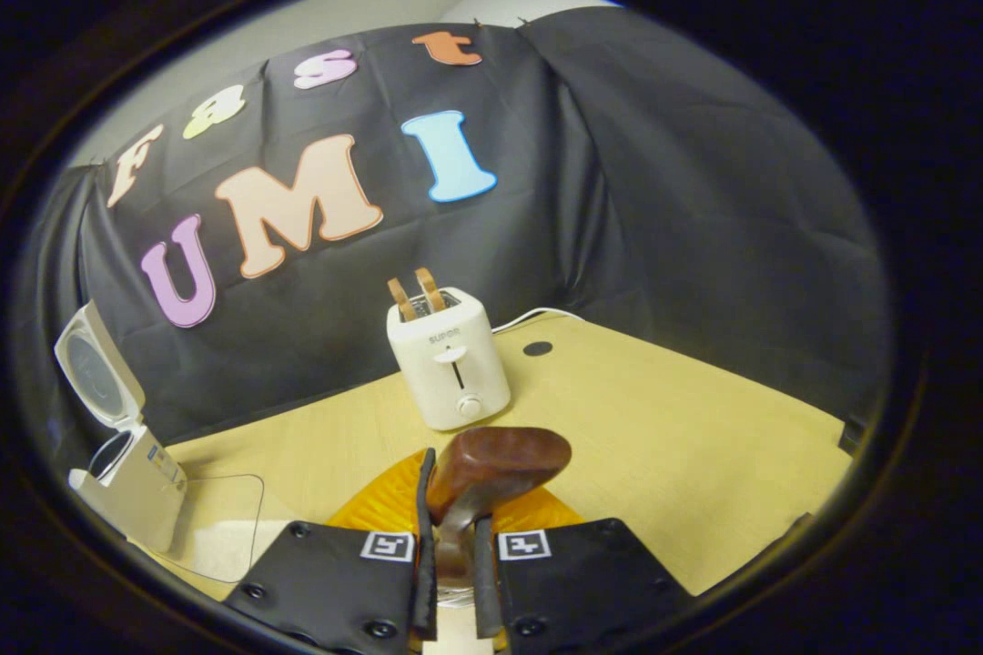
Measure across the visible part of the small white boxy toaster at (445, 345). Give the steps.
True size ≈ 11.3 cm
Endpoints: (398, 363), (491, 329)
Size in the image = √((491 − 398)² + (363 − 329)²) = 99 px
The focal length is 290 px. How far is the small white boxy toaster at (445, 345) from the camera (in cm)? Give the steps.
Depth = focal length × true size ÷ size in the image = 290 × 11.3 ÷ 99 = 33.1 cm
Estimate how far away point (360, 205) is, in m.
0.570
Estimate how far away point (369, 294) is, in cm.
62.9
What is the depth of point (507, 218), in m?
0.608
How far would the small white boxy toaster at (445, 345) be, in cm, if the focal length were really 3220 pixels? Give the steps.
Depth = focal length × true size ÷ size in the image = 3220 × 11.3 ÷ 99 = 367.5 cm
